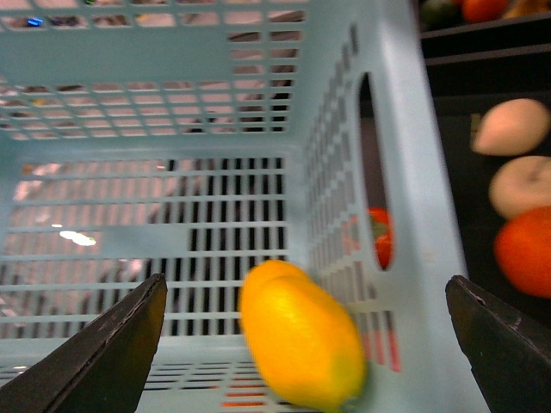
- dist the point at (106,238) to the point at (288,317) (centimetres): 21.2
- nearest pick (the point at (36,221), the point at (343,146)): point at (343,146)
- the point at (24,222) z distance from camera (centimetres): 33.2
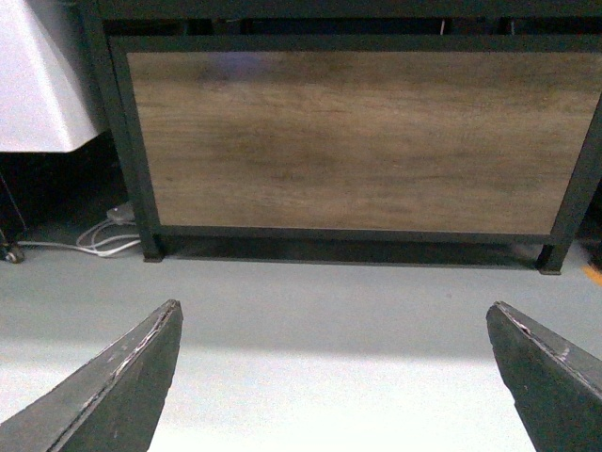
- dist the point at (563,144) to the point at (150,405) (centimetres): 91.7
- nearest pick (the point at (563,144), the point at (86,432)): point at (86,432)
- the point at (206,201) z distance from camera (centimetres): 88.2
